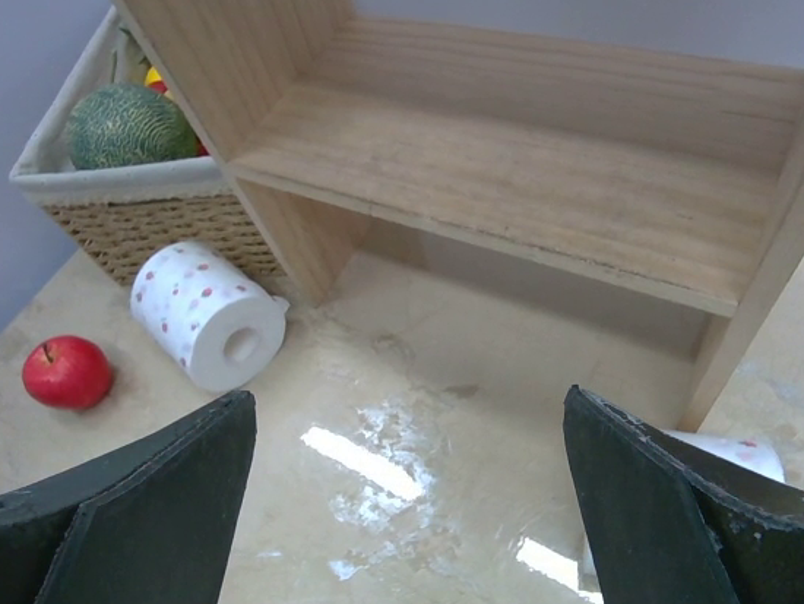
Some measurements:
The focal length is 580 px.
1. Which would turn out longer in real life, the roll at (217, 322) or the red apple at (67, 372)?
the roll
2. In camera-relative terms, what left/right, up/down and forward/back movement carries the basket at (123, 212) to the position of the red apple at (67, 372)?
1.9in to the left; 6.4in down; 0.6in back
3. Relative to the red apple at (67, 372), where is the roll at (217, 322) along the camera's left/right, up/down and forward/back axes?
6.7in to the right; 1.9in up; 2.1in back
